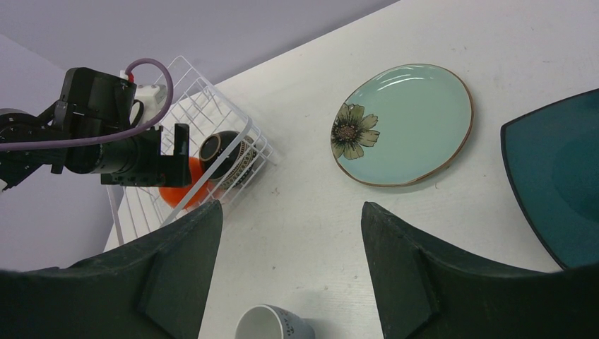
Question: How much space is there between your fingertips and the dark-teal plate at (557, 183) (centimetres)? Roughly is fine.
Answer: About 30 centimetres.

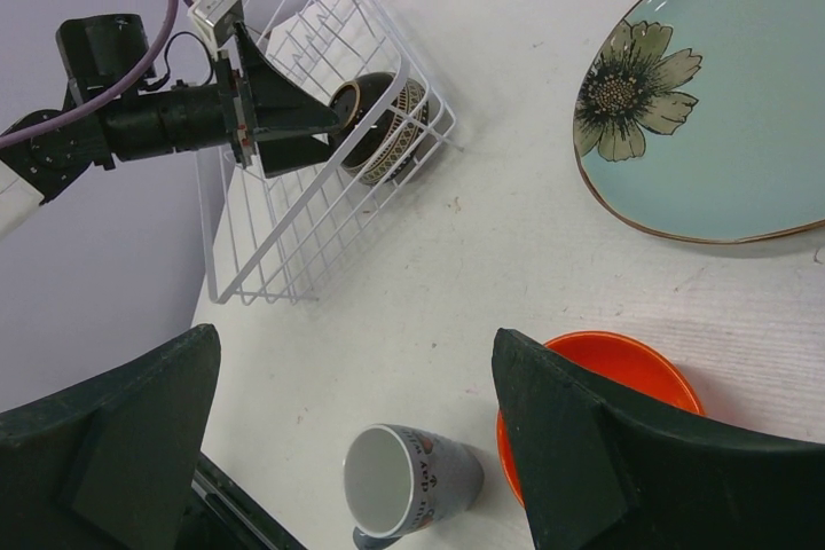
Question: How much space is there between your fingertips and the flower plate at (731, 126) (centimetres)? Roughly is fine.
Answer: About 28 centimetres.

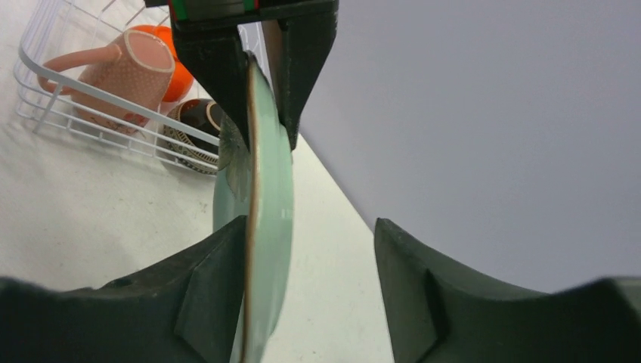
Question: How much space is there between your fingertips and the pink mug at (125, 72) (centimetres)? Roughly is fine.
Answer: About 28 centimetres.

